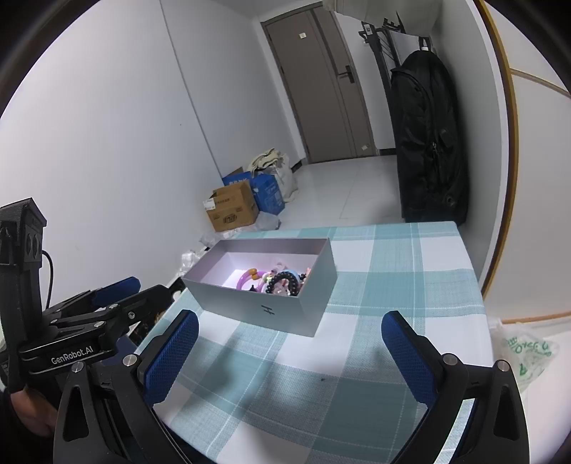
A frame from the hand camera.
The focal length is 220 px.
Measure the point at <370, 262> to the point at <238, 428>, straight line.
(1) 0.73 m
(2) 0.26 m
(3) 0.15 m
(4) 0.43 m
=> 2
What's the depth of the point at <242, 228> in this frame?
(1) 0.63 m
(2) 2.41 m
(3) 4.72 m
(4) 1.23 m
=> 4
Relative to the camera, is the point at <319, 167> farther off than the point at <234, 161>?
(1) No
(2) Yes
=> 2
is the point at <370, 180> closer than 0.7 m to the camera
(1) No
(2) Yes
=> 1
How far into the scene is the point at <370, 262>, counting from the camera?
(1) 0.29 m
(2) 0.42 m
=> 1
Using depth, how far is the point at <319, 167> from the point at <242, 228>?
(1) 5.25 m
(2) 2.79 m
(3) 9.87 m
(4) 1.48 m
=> 4
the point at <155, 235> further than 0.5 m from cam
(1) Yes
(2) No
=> 1
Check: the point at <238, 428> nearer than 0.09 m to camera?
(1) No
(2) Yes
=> 1
